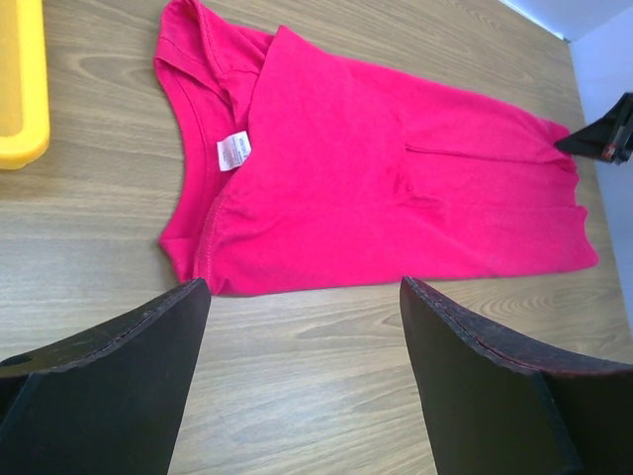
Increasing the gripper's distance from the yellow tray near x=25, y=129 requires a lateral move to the right.
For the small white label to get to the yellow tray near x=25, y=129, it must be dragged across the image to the left.
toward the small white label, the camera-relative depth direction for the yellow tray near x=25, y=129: farther
